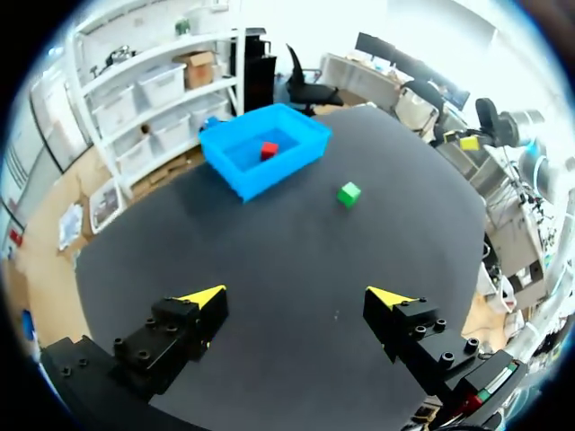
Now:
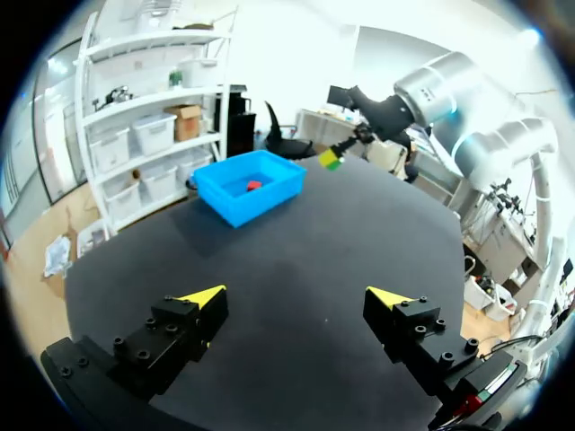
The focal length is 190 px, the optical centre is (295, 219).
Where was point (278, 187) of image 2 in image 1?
[297, 153]
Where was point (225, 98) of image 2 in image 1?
[240, 42]
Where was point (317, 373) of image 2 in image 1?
[316, 367]
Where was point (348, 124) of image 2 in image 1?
[377, 73]
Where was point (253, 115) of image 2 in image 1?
[274, 58]
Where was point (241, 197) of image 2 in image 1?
[250, 172]
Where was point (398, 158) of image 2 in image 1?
[428, 118]
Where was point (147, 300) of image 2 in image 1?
[152, 289]
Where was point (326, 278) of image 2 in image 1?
[339, 268]
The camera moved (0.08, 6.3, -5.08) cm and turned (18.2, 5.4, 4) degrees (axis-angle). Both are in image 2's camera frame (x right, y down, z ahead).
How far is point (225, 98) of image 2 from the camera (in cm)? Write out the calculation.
In image 1: (240, 42)
Lens distortion: too large to triangulate
Estimated depth: about 118.4 cm
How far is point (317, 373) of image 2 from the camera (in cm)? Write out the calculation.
In image 1: (316, 367)
Lens distortion: too large to triangulate
Estimated depth: about 18.7 cm
